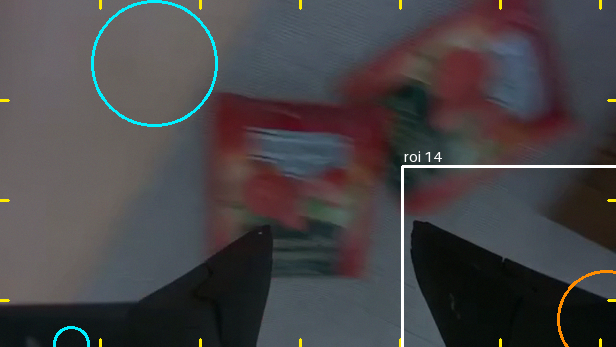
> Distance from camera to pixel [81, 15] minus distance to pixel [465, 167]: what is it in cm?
-2.7 centimetres.
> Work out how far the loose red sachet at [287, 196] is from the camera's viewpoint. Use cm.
12.2 centimetres.
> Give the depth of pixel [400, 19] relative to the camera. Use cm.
10.7 centimetres.
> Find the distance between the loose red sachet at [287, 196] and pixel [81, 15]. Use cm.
8.9 centimetres.
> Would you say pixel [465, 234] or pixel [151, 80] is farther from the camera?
Pixel [465, 234].
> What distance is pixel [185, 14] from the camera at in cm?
10.0 centimetres.
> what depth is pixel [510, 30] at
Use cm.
10.6 centimetres.
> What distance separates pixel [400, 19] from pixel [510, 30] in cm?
3.8 centimetres.
